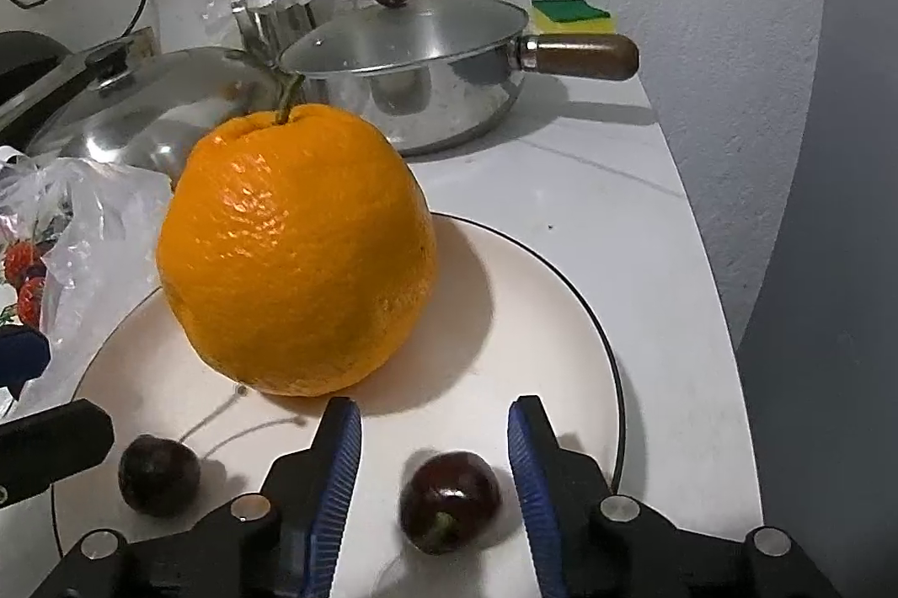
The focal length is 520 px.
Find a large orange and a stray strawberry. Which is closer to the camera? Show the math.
Large orange: at (297, 242), depth ≈ 12.5 cm
Stray strawberry: at (30, 295), depth ≈ 22.0 cm
Comparison: 12.5 < 22.0
Answer: large orange
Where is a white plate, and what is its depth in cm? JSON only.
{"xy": [504, 328], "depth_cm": 18.1}
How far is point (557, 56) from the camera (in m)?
0.28
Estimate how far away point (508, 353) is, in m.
0.17
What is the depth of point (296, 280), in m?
0.13
